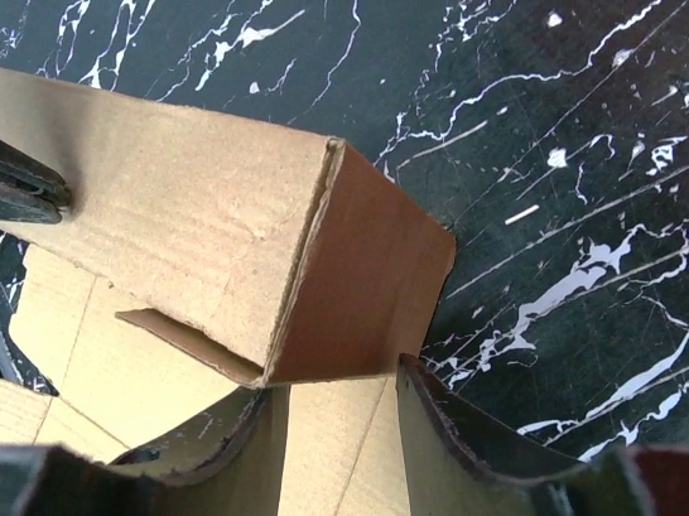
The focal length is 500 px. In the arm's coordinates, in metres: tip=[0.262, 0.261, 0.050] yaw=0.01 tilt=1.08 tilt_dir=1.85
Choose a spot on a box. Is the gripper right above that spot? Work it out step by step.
Box: pixel (279, 261)
Spot straight below the gripper: (344, 368)
Error right in the image ≈ 0.013 m (measured in the arm's xy plane; from this camera angle, the point appears left of the landing spot)
Error up in the image ≈ 0.021 m
Image right, in the arm's axes = (cos(yaw), sin(yaw)) = (cos(0.01), sin(0.01)) = (1.000, 0.010)
Image up, in the arm's axes = (-sin(yaw), cos(yaw)) = (-0.010, 1.000)
Move = error right × image right + error up × image up = 0.013 × (1.000, 0.010) + 0.021 × (-0.010, 1.000) = (0.013, 0.021) m
Target = tip + move = (0.262, 0.261) + (0.013, 0.021) = (0.275, 0.282) m
Length of the move = √(0.013² + 0.021²) = 0.025 m
Lined up (within 0.02 m)? 0.025 ≥ 0.02, so no
